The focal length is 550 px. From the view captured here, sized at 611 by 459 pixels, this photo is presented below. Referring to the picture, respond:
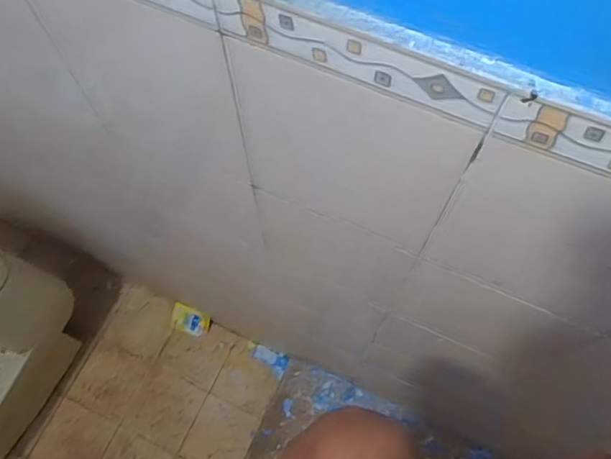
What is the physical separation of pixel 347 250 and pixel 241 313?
405mm

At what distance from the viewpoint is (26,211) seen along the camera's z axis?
1725 mm

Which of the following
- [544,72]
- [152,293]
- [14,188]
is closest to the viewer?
[544,72]

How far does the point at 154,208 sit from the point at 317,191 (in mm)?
541

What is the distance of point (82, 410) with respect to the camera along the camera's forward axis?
5.495 ft

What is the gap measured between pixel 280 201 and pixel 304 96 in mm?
350

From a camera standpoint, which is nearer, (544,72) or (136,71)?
(544,72)

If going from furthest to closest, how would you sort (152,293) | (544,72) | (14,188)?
(152,293), (14,188), (544,72)

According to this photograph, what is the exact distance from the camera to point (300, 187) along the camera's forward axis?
1.825m

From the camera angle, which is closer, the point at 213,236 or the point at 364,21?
the point at 364,21

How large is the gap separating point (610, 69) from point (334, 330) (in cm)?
152.1

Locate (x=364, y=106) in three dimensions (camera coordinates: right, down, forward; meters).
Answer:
(0.184, -0.388, 1.735)

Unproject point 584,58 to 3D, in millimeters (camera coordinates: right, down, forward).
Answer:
(148, -91, 293)

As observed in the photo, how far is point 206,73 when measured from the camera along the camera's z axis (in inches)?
66.10

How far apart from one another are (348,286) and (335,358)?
229mm

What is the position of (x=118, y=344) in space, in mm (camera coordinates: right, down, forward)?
(-595, 366, 1752)

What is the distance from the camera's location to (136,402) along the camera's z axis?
5.615 feet

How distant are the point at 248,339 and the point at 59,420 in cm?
60.4

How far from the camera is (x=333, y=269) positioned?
1785 millimetres

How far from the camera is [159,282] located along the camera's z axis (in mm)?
1847

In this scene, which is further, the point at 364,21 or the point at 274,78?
the point at 274,78

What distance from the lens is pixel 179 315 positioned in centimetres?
178.1

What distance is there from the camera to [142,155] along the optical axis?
180.2 centimetres
